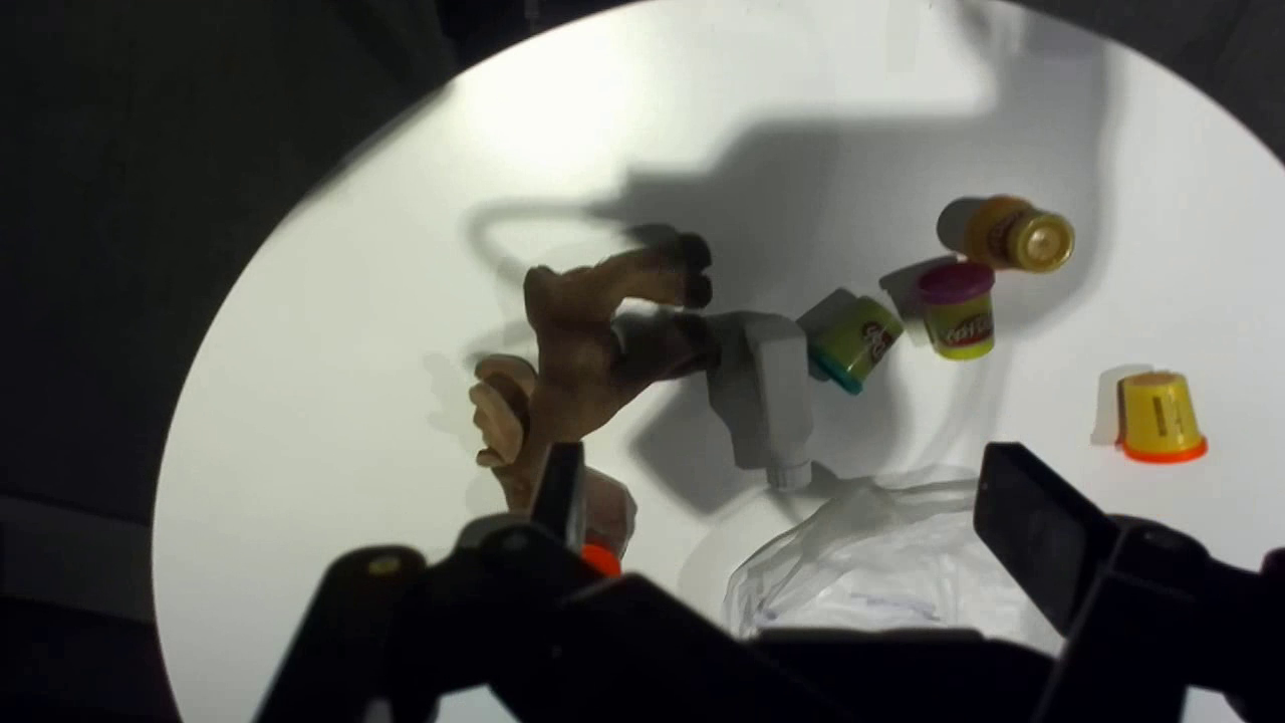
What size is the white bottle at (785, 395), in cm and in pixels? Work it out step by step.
Physical span ~ 12.3 cm
Opposite edges: (772, 316), (800, 488)
Span in the image = sqrt((800 - 772)**2 + (488 - 316)**2) = 174 px
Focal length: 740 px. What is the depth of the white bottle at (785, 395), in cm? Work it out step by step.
Distance from the camera = focal length * physical span / span in the image = 740 * 12.3 / 174 = 52.3 cm
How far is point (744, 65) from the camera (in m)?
0.47
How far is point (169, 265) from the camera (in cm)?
121.6
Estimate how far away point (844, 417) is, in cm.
54.7
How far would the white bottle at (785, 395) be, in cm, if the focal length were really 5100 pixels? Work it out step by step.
Distance from the camera = focal length * physical span / span in the image = 5100 * 12.3 / 174 = 360.5 cm
